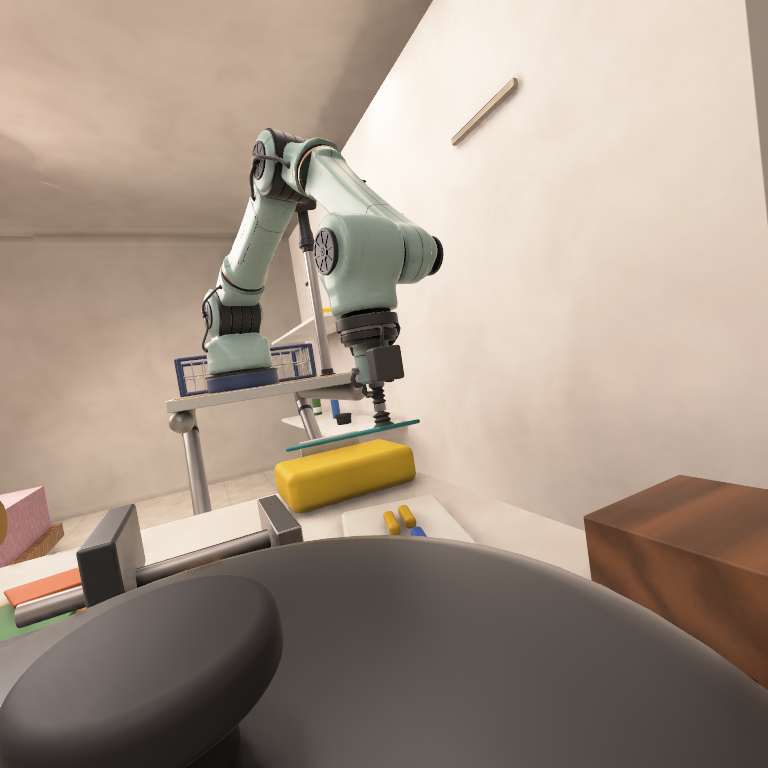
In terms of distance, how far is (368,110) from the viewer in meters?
2.066

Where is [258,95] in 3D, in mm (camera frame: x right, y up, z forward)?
(-716, 1645, 2285)

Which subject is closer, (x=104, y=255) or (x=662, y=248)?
(x=662, y=248)

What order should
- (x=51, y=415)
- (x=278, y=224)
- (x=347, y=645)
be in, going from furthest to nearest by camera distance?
(x=51, y=415) > (x=278, y=224) > (x=347, y=645)

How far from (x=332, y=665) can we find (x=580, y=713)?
0.204ft

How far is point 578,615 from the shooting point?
0.124 m

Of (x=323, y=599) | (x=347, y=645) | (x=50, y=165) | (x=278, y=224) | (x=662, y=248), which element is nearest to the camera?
(x=347, y=645)

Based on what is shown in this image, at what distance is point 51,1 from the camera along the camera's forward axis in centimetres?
159.3

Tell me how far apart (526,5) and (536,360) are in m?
1.030

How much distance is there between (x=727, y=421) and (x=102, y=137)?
3323mm

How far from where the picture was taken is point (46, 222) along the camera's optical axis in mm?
3412

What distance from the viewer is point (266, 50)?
198.3cm

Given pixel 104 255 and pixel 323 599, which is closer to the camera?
pixel 323 599

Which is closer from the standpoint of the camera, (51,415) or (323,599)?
(323,599)

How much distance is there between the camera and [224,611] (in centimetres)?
9.1

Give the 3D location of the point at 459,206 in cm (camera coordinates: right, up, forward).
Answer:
(29.2, 68.6, 154.9)

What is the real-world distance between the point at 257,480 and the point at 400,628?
4274 millimetres

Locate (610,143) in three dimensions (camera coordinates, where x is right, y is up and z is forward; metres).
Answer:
(0.567, 0.602, 1.002)

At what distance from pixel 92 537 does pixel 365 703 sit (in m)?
0.273

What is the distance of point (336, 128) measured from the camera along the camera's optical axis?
2.705 meters

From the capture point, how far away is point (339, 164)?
0.574m

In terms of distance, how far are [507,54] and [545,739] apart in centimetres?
162.8

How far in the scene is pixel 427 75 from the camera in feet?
5.245
